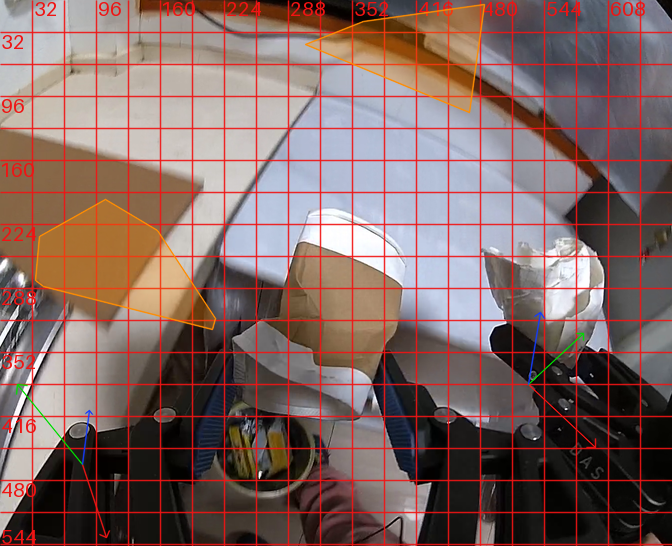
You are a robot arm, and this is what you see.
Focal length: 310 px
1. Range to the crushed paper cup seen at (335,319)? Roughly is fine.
About 4 in.
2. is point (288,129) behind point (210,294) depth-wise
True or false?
true
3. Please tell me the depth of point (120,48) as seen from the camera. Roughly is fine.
That's 15 in.
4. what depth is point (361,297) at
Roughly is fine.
4 in or so.
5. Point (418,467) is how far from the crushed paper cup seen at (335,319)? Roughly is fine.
2 in
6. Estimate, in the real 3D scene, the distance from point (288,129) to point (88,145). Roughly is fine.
That's roughly 11 in.
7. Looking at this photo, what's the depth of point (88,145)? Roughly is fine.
I'd estimate 11 in.
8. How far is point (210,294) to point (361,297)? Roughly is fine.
Around 10 in.
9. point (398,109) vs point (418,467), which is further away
Point (398,109) is farther.
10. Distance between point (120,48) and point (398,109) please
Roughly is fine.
It's about 24 in.
